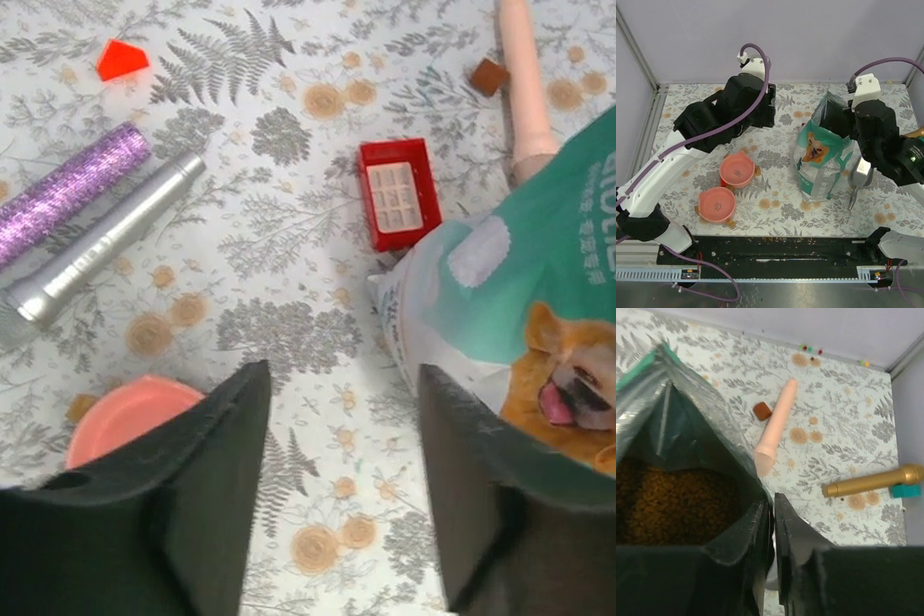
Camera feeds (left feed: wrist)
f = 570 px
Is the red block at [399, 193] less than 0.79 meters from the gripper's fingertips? yes
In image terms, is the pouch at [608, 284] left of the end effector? no
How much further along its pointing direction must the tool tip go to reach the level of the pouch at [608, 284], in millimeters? It's 85 millimeters.
